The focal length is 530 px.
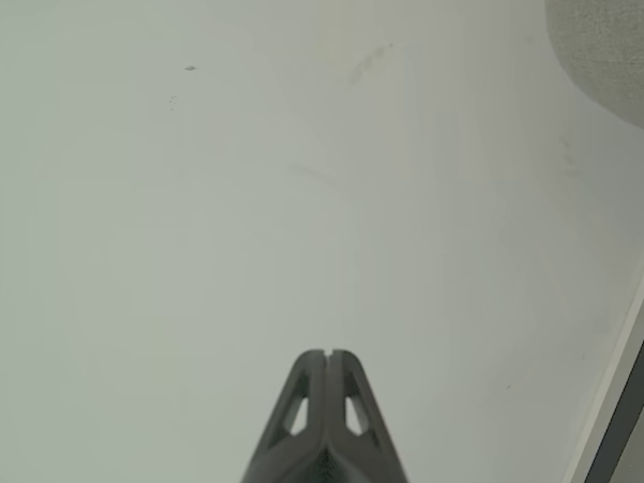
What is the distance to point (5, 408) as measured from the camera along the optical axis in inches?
24.45

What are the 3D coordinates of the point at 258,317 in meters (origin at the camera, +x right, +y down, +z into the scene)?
(-0.075, 0.088, 0.599)

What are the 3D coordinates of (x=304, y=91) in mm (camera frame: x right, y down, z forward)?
(-18, -142, 533)

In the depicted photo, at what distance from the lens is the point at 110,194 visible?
0.56 m

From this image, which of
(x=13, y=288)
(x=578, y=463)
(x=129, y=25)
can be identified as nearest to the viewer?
(x=129, y=25)

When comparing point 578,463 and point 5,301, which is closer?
point 5,301

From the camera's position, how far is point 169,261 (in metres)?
0.58

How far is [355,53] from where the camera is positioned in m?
0.53

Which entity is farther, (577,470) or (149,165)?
(577,470)

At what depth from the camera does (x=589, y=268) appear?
1.949ft

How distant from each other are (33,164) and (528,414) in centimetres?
64.5

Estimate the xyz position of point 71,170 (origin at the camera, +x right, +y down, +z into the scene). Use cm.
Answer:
(-25.5, -7.0, 54.7)

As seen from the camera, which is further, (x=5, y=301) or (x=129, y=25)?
(x=5, y=301)

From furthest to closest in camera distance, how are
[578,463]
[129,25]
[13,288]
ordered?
1. [578,463]
2. [13,288]
3. [129,25]

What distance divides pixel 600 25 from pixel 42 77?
473 mm

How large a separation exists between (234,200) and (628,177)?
16.62 inches

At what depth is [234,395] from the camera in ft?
2.06

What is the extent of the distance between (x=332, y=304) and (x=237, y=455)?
25.0cm

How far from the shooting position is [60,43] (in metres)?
0.52

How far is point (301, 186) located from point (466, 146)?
0.17m

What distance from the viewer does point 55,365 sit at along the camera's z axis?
1.998 feet

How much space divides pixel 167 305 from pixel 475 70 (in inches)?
15.98

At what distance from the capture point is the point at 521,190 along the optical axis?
0.57 m
